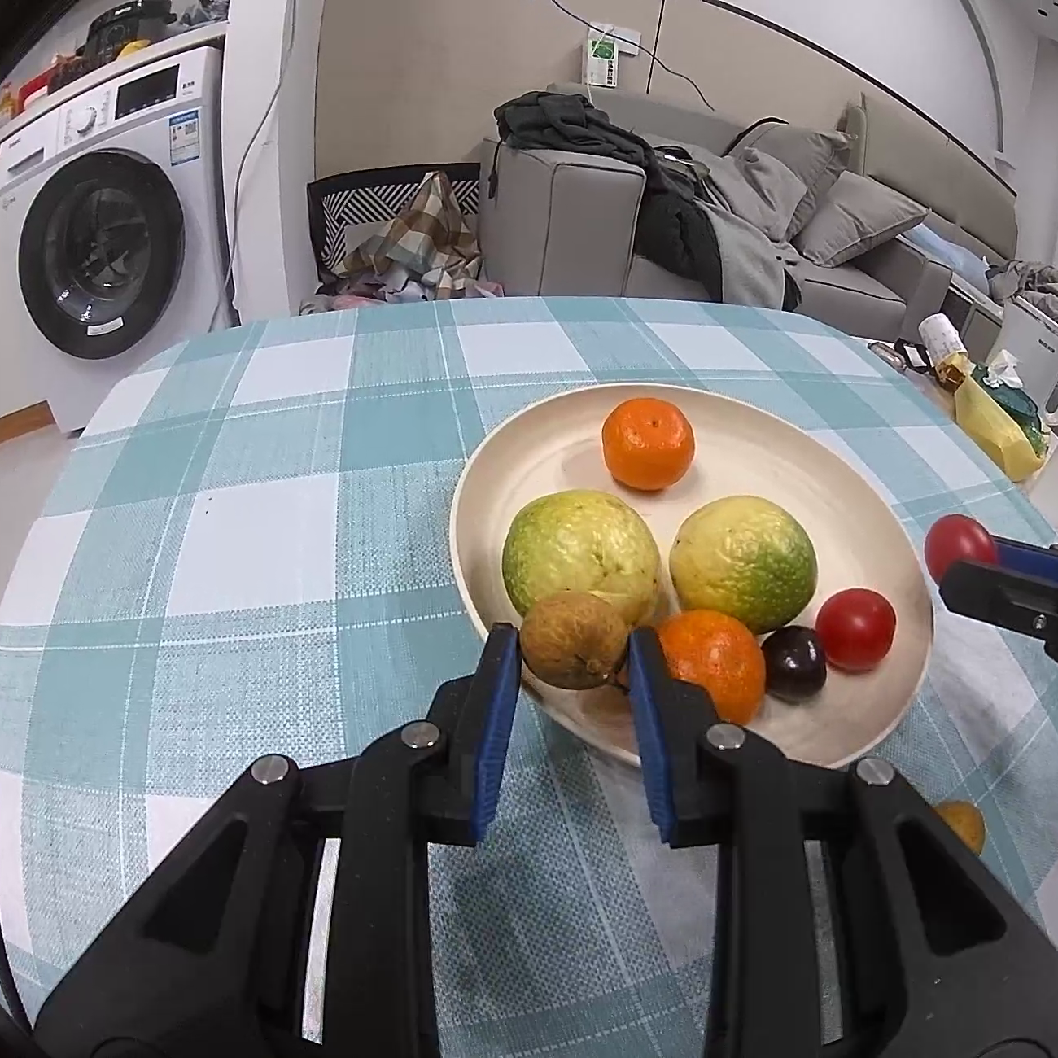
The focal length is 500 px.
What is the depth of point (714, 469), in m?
0.244
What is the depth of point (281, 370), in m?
0.274
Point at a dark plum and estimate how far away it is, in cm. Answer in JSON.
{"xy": [795, 664], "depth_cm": 14.8}
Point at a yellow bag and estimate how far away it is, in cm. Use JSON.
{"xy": [994, 424], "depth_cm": 47.0}
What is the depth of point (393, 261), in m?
1.216
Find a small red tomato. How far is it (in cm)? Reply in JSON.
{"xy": [856, 627], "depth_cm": 15.4}
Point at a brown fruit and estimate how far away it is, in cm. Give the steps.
Position in the image: (575, 640)
Endpoints: (571, 689), (583, 590)
Size in the image = √((583 − 571)² + (689 − 590)²) = 100 px
Physical size ≈ 2.4 cm
Depth = focal length × physical size / size in the image = 500 × 2.4 / 100 = 12.0 cm
